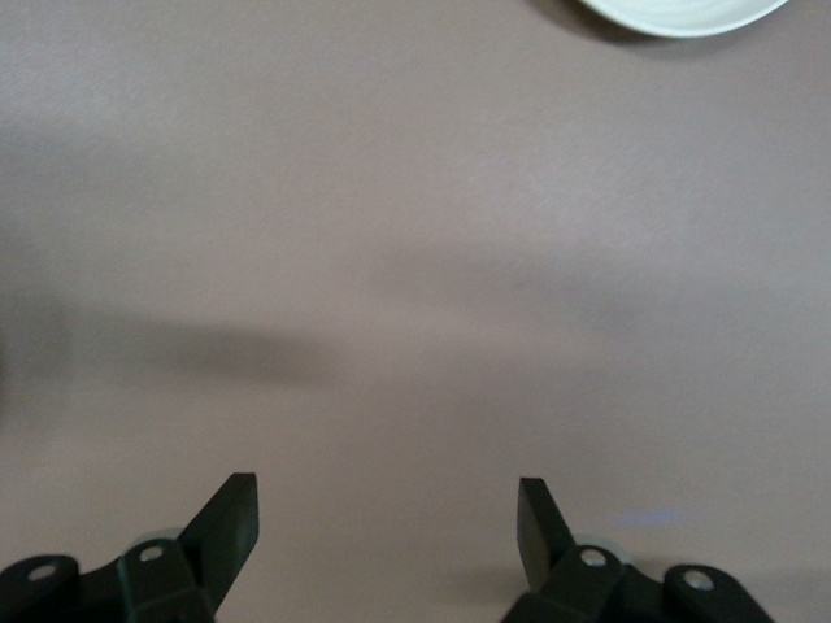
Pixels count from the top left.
the plate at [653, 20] gripper-relative location: right by 0.13m, up by 0.20m, forward by 0.10m
